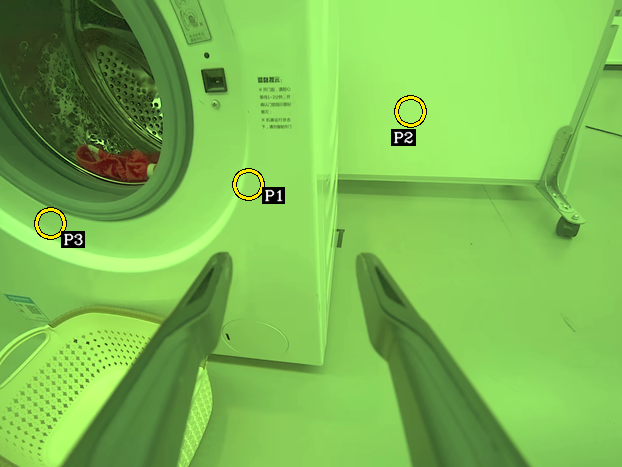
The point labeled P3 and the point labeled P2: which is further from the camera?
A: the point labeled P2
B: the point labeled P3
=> A
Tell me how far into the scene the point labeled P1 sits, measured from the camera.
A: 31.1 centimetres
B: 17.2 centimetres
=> A
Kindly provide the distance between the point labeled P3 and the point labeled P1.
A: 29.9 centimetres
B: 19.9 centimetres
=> A
